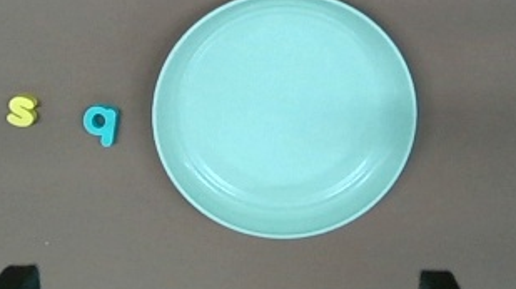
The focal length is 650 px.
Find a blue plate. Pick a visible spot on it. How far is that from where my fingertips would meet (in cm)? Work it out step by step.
Where the fingertips would meet: at (235, 284), depth: about 16.4 cm
Blue plate: at (283, 112), depth: about 50.7 cm
Forward = object depth - fingertip depth = 50.7 - 16.4 = 34.3 cm
Right of the fingertips: about 1.5 cm
Down from the fingertips: about -1.0 cm
Straight-line distance = sqrt(forward^2 + right^2 + down^2) = sqrt(34.3^2 + 1.5^2 + (-1.0)^2) = 34.3 cm
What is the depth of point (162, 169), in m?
0.522
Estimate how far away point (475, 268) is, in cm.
55.0
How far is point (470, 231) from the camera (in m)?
0.541
